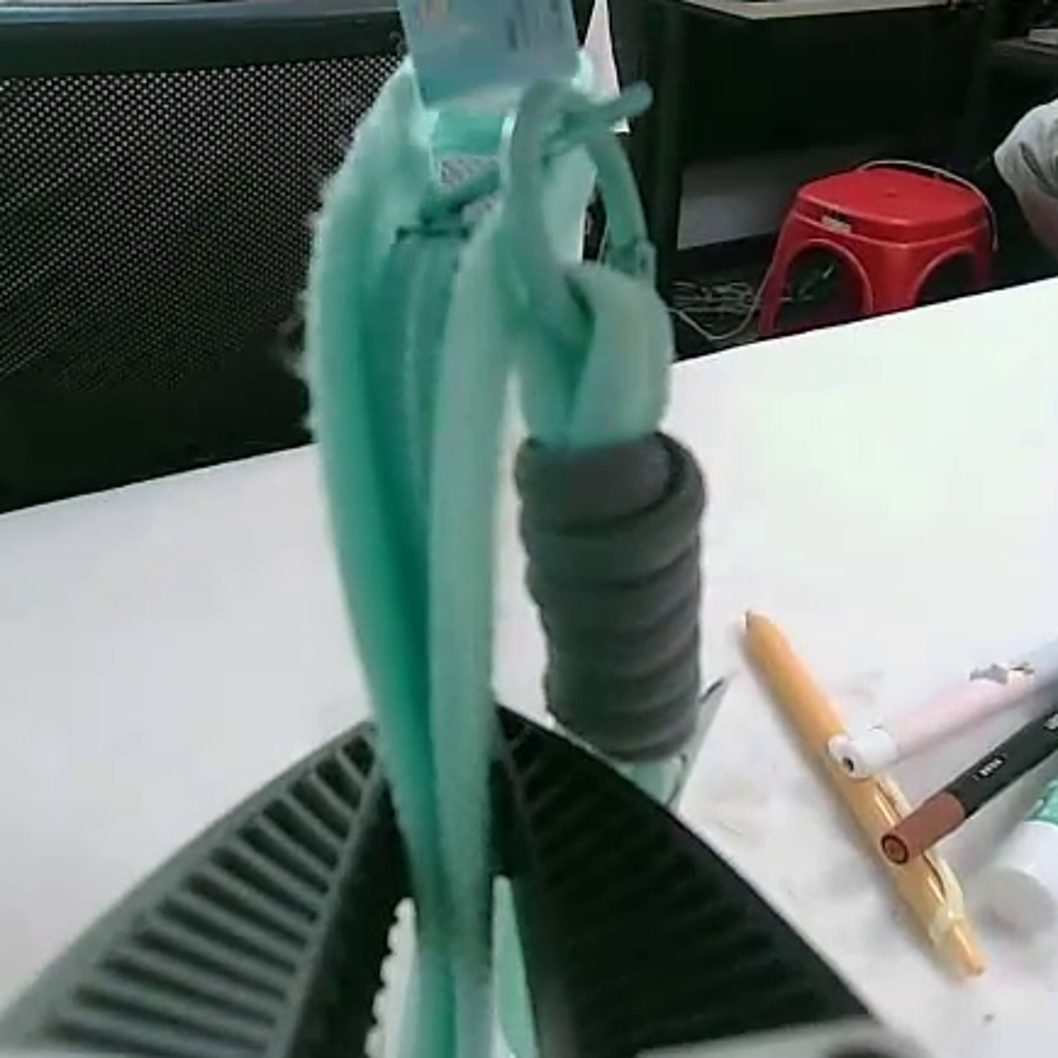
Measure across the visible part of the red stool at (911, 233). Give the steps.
True size: about 36.6 cm
Edge pixels: (773, 259), (991, 219)
Size in pixels = sqrt((991 - 773)^2 + (259 - 219)^2) = 222 px
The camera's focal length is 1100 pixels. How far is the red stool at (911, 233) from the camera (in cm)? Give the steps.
Depth = focal length * true size / size in pixels = 1100 * 36.6 / 222 = 181.4 cm
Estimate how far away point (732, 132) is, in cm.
226.6
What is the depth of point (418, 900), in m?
0.117
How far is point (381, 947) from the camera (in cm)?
10.9
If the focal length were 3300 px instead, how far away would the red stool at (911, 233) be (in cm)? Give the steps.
Depth = focal length * true size / size in pixels = 3300 * 36.6 / 222 = 544.1 cm
